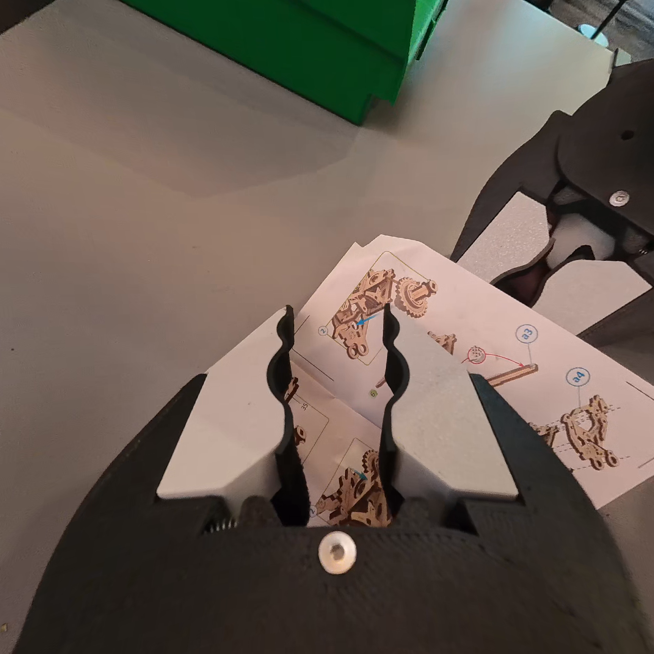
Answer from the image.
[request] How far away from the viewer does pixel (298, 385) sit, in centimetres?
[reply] about 15.0cm
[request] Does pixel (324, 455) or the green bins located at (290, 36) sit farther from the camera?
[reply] the green bins located at (290, 36)
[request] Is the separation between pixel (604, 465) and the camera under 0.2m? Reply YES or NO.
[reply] YES
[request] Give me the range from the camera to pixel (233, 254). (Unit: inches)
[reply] about 6.8in
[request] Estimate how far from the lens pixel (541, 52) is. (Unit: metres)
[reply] about 0.325m
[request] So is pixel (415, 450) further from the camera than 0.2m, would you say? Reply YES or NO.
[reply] NO
